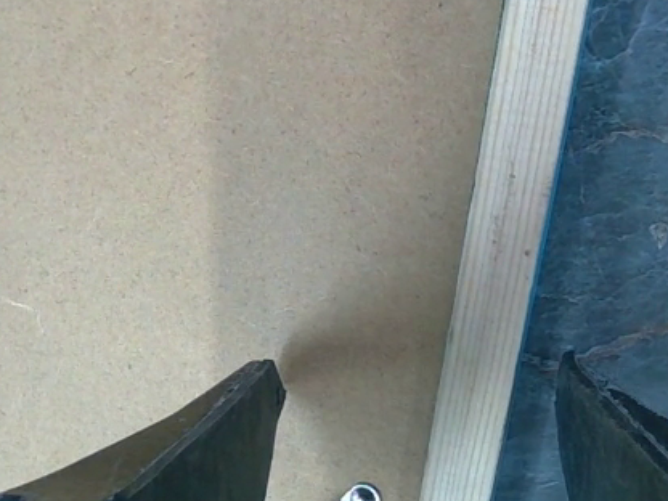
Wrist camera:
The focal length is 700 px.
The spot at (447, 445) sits 15.1 cm from the camera.
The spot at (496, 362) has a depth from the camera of 14.5 cm.
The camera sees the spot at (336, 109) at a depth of 15.2 cm.
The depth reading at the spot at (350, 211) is 15.4 cm.
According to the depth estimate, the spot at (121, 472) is 8.7 cm from the camera.
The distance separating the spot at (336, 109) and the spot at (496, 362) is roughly 6.4 cm.
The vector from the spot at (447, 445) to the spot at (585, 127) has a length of 7.5 cm.
